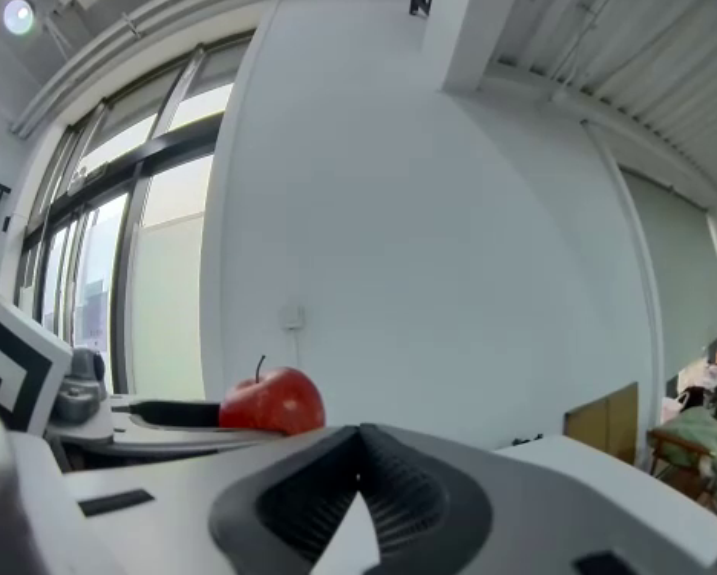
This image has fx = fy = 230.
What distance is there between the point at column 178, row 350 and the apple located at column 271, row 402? about 51.1 inches
